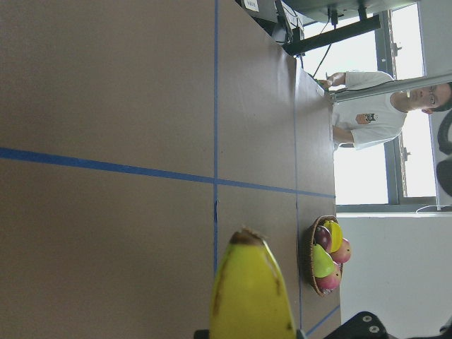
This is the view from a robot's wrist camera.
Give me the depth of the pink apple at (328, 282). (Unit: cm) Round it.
Approx. 92 centimeters
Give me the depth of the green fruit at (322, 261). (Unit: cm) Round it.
Approx. 88 centimeters
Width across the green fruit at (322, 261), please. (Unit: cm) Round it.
Approx. 5 centimeters
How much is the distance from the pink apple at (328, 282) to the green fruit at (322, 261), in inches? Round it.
Approx. 3 inches
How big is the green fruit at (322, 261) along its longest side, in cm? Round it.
Approx. 8 centimeters
